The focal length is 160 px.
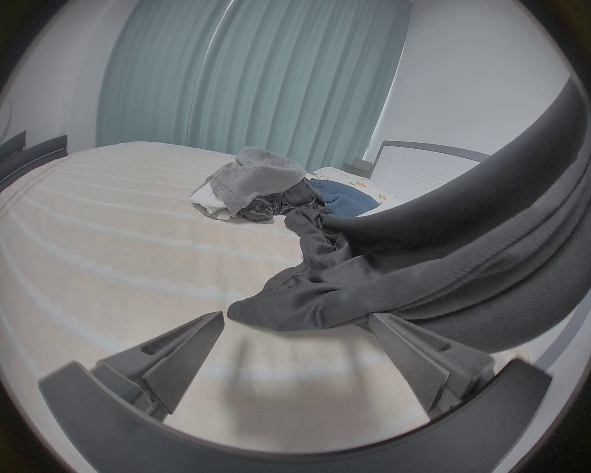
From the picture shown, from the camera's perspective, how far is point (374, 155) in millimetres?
1202

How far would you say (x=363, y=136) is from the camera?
1.31 metres

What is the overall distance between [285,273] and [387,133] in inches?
56.30

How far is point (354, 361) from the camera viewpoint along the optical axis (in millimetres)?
133

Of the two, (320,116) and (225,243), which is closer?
(225,243)

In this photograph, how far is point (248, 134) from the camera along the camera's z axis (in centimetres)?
125.8

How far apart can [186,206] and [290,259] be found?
0.790 feet

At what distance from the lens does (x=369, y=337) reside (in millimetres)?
161

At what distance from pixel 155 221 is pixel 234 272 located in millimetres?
176

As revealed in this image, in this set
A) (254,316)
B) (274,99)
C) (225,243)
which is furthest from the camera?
(274,99)

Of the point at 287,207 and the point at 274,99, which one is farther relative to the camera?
the point at 274,99

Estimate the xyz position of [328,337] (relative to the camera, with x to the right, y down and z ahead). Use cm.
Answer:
(3.7, 11.0, 15.3)

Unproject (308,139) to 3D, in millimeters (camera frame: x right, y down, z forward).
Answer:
(123, -882, 1316)

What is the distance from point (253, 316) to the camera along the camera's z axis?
5.25 inches

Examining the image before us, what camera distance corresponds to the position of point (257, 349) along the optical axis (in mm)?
125

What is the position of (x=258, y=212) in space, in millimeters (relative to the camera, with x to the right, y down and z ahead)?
(-73, -47, 314)

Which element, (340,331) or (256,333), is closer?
(256,333)

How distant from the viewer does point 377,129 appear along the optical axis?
1201 mm

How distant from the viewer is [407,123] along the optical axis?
813 mm

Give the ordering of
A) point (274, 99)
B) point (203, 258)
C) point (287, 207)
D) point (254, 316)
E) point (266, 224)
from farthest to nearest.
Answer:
point (274, 99)
point (287, 207)
point (266, 224)
point (203, 258)
point (254, 316)

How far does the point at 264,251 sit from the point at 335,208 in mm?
238

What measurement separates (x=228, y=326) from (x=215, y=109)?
5.579 feet

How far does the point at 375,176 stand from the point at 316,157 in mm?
612
